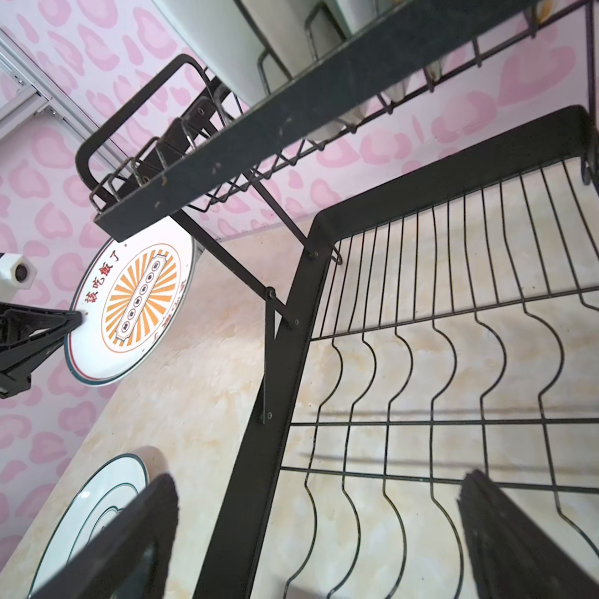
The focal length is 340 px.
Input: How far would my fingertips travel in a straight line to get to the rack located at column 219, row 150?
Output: 12.7 cm
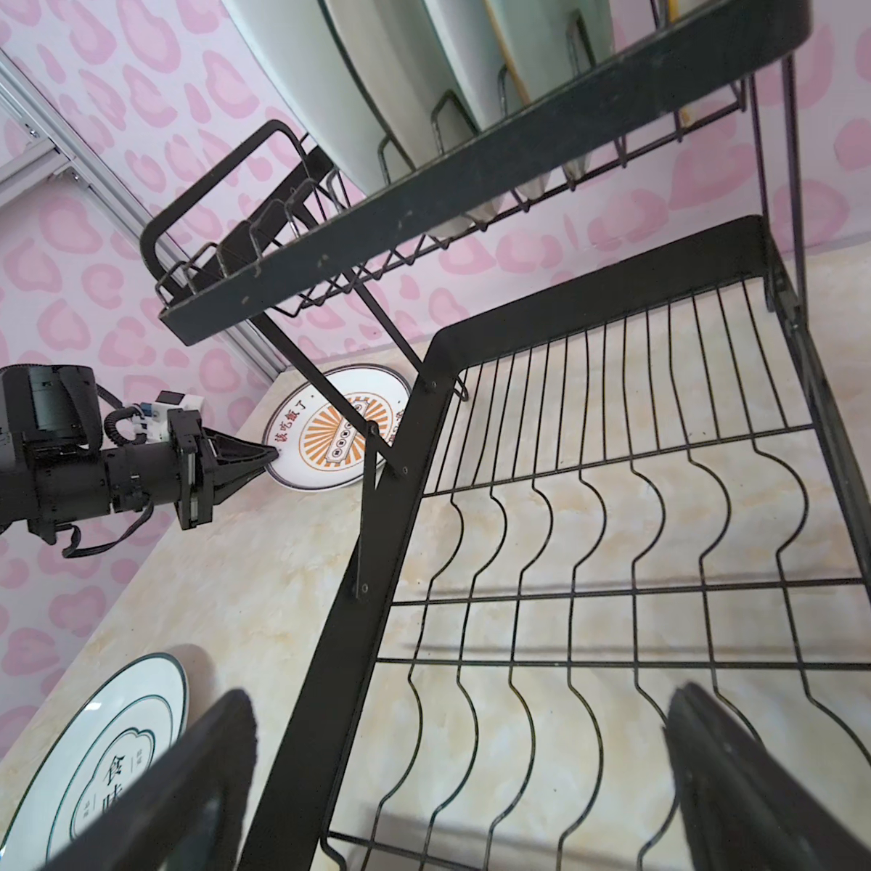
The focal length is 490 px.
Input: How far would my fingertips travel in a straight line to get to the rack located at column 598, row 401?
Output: 33.0 cm
